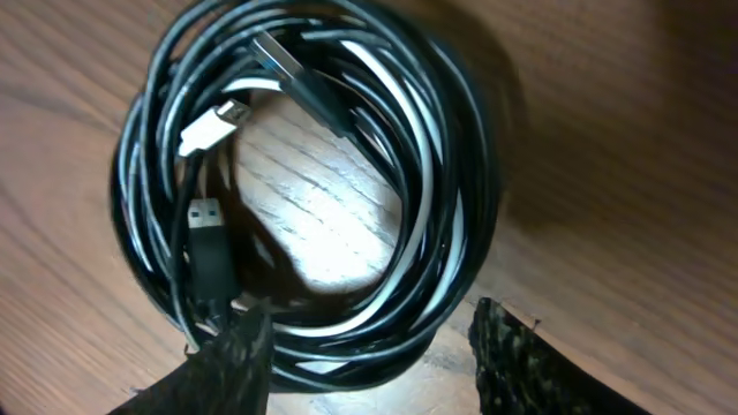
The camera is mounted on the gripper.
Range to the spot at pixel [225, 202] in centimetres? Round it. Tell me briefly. Looks like 15 centimetres.
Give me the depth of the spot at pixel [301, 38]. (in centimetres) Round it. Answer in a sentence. The spot at pixel [301, 38] sits about 11 centimetres away.
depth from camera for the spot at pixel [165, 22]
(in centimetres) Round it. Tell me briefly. Roughly 14 centimetres from the viewpoint.
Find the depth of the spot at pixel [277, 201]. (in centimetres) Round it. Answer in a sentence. It's 15 centimetres away.
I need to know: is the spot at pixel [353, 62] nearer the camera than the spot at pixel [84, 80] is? yep
